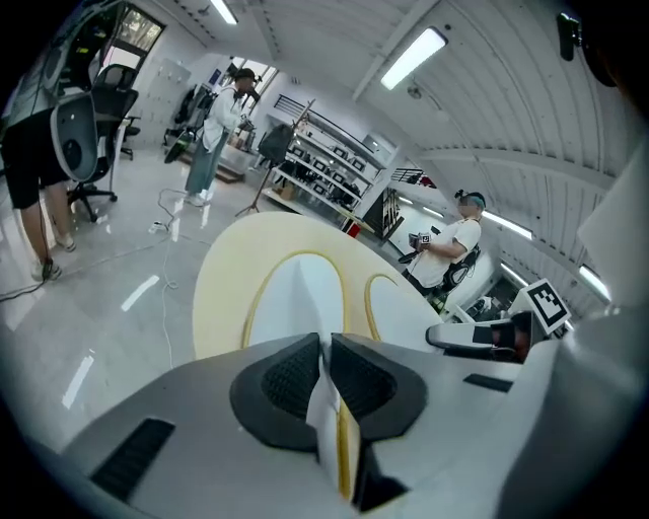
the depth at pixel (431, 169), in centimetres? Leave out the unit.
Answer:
312.8
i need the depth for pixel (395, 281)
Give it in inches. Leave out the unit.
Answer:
29.9
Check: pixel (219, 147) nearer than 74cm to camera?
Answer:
no
